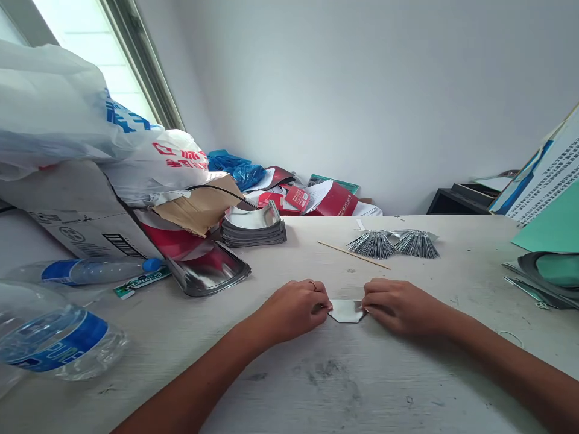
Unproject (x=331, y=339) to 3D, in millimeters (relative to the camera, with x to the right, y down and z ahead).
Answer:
(62, 235, 271)

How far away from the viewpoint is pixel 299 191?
1.03m

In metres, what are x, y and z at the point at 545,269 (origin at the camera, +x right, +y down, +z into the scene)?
(0.494, 0.136, 0.309)

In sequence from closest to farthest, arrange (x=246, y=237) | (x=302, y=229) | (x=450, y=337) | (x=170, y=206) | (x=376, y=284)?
(x=450, y=337) < (x=376, y=284) < (x=170, y=206) < (x=246, y=237) < (x=302, y=229)

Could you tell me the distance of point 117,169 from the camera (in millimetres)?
361

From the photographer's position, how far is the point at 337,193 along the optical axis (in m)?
1.02

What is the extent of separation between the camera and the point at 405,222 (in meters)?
0.56

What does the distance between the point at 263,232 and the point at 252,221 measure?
1.94 inches

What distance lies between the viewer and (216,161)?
950 mm

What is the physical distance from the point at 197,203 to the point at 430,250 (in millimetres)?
554

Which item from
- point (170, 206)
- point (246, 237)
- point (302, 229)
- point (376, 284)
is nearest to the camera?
point (376, 284)

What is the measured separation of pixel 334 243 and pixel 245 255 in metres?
0.22

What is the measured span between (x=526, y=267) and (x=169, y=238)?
29.02 inches

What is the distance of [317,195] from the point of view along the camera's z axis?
105.4 centimetres

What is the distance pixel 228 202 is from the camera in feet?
1.84

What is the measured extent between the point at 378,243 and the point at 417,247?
3.71 inches

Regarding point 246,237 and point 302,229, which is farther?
point 302,229

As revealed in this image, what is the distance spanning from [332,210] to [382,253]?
577mm

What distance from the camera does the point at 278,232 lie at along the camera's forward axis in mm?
492

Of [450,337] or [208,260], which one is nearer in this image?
[450,337]

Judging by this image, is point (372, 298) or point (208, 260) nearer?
point (372, 298)

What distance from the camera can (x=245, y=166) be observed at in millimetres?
992

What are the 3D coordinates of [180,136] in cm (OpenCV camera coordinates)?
(-25.7, -25.7, 49.3)
